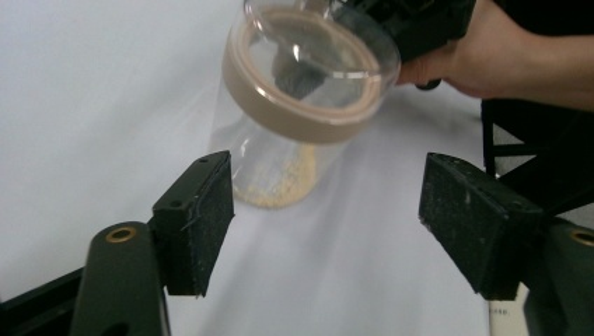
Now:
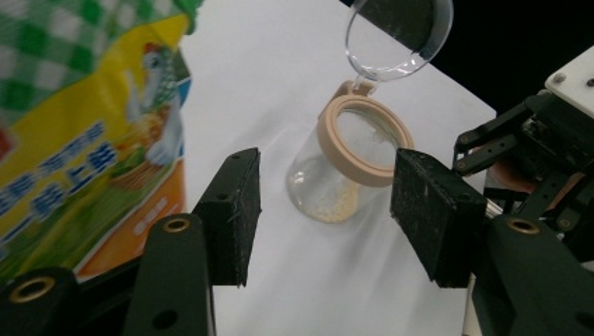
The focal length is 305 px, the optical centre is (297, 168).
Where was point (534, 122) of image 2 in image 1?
moved
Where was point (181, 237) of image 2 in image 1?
on the gripper
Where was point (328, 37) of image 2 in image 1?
out of view
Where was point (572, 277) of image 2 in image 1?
on the gripper
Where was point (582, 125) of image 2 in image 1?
out of view
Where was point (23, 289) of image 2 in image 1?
on the gripper
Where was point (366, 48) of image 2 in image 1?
out of view
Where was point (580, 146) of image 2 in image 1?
out of view
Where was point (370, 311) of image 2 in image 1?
out of view
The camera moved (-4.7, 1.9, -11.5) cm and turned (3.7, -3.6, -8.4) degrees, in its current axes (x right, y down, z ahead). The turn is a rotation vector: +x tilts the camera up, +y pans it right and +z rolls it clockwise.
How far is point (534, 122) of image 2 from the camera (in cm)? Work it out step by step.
Match in image 1: it moved, so can't triangulate
Depth by eye ~ 22.5 cm
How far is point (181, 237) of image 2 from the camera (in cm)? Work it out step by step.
Match in image 1: it moves with the camera, so can't triangulate
Depth by eye ~ 6.7 cm
